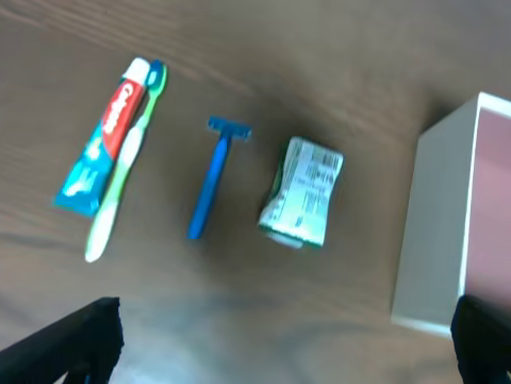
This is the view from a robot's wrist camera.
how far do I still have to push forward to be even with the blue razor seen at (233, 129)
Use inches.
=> 10.0 inches
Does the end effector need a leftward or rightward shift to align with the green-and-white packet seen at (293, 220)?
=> right
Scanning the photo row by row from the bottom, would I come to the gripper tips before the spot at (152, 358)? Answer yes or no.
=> no
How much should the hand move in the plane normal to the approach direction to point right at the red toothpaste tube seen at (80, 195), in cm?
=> 16.4 centimeters to the left, 5.5 centimeters down
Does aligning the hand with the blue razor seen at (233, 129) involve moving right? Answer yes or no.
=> no
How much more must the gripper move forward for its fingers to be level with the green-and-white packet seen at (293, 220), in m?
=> 0.178 meters
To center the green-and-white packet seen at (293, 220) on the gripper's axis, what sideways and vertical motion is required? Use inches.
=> 0.5 inches to the right, 3.0 inches down
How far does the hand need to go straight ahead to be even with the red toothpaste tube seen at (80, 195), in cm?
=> 18.2 centimeters
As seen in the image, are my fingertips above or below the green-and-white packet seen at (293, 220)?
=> below
